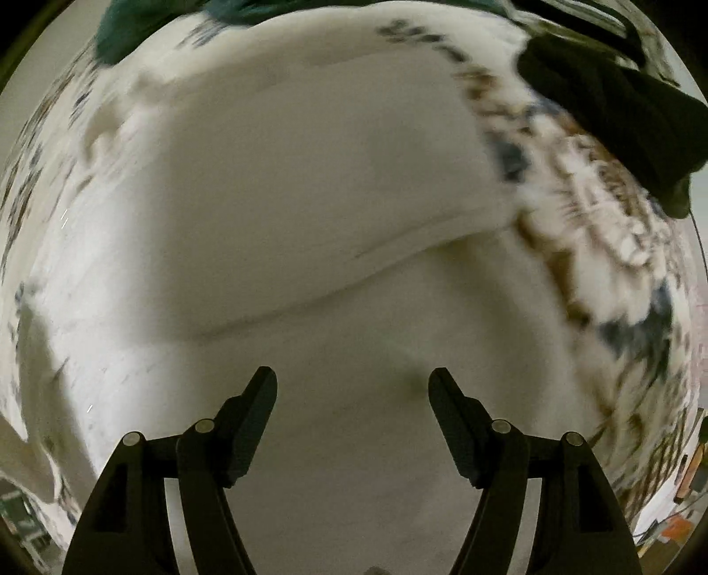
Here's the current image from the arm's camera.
Camera distance of pixel (180, 288)?
Roughly 5.6 in.

Camera distance of pixel (501, 317)?
Roughly 5.2 in.

Which sits closer to the camera, pixel (371, 386) or pixel (141, 222), in this frame?
Pixel (371, 386).

Calculate the distance from pixel (141, 222) to pixel (305, 159).
Roughly 5.0 in.

Depth comparison between pixel (447, 408) and pixel (305, 159): which is farther?
Pixel (305, 159).

Tell me how far it is between pixel (180, 288) and pixel (501, 317).
Roughly 7.3 in.

